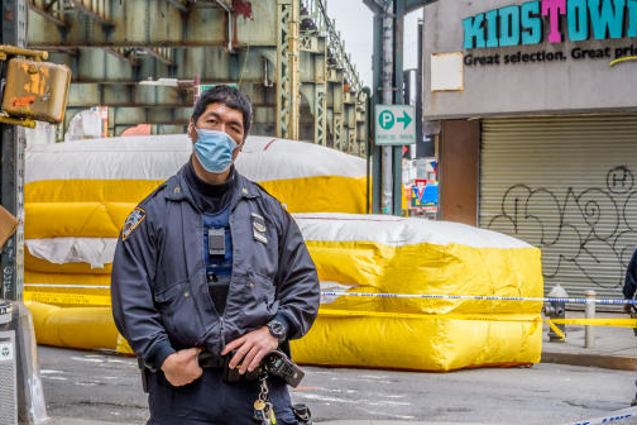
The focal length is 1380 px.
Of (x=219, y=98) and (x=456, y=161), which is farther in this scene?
(x=456, y=161)

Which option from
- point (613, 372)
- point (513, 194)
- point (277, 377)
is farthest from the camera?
point (513, 194)

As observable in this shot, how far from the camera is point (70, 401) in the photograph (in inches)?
501

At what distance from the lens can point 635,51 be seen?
23950 mm

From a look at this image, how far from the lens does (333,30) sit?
2527 inches

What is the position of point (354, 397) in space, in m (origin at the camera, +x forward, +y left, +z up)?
(13.54, -0.35, -1.82)

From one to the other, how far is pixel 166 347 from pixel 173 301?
0.19 metres

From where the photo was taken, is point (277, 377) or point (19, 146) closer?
point (277, 377)

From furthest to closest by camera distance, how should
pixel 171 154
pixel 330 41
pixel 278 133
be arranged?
1. pixel 330 41
2. pixel 278 133
3. pixel 171 154

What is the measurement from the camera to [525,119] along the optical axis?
25.7m

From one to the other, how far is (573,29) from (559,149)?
7.43 feet

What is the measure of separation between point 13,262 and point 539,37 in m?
15.5

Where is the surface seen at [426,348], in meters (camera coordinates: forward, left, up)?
(15.60, -1.21, -1.53)

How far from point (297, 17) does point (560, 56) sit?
31.7ft

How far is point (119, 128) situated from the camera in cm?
6192

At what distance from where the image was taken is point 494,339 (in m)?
16.1

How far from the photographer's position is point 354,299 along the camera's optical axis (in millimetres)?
15837

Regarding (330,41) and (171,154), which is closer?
(171,154)

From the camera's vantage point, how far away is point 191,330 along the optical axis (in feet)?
15.8

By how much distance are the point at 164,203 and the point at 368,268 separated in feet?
35.4

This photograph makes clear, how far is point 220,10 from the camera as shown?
34.9m

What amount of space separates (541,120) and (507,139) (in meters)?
0.72

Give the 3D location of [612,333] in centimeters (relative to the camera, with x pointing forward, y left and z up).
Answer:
(2083, -435, -180)
